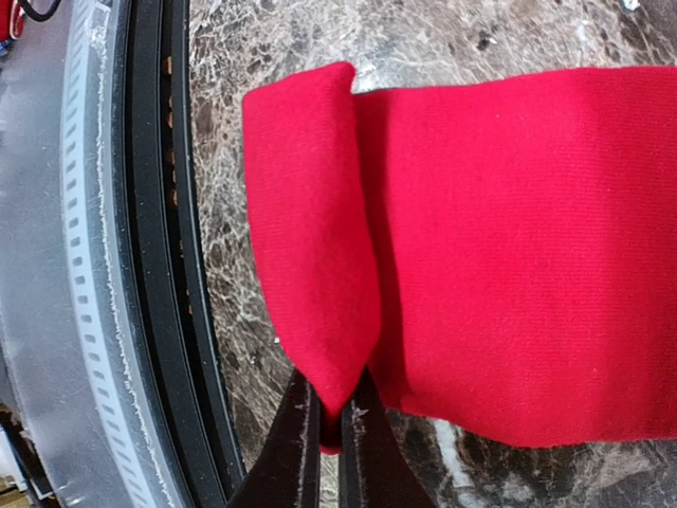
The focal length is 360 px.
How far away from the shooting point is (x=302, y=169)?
0.225 ft

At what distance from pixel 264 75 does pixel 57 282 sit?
19.5 centimetres

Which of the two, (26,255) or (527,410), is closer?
(527,410)

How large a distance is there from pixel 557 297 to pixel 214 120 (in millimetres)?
110

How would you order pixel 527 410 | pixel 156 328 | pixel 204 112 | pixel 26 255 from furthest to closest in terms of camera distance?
pixel 26 255, pixel 156 328, pixel 204 112, pixel 527 410

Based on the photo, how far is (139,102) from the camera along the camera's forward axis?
0.134 m

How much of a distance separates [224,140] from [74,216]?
123mm

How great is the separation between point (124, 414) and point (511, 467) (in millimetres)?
182

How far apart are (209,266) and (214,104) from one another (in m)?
0.055

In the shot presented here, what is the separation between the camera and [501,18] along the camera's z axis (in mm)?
66

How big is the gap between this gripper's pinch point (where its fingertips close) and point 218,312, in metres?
0.054

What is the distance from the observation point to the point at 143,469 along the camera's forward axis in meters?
0.162

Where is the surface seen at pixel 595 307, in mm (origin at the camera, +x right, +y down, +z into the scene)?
(46, 9, 50)

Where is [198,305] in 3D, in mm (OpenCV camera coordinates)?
(-46, 18, 123)

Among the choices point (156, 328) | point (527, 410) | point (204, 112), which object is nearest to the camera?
point (527, 410)

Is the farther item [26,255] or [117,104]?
[26,255]

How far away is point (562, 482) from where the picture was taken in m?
0.067

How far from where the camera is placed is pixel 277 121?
70 millimetres

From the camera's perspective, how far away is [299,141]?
0.225ft

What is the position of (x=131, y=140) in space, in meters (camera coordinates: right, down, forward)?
(-0.086, -0.050, 0.138)

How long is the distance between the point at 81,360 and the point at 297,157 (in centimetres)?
20.4

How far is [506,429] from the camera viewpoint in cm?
6.1

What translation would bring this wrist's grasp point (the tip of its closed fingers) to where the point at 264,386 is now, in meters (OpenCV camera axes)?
(-0.022, 0.013, 0.031)

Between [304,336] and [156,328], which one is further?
[156,328]

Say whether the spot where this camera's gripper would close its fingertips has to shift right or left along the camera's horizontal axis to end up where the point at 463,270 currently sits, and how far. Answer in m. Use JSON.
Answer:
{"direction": "right", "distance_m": 0.024}

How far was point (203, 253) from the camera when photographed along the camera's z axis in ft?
0.389

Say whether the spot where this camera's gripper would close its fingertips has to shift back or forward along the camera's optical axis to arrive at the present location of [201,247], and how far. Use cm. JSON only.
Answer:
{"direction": "forward", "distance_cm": 3.8}
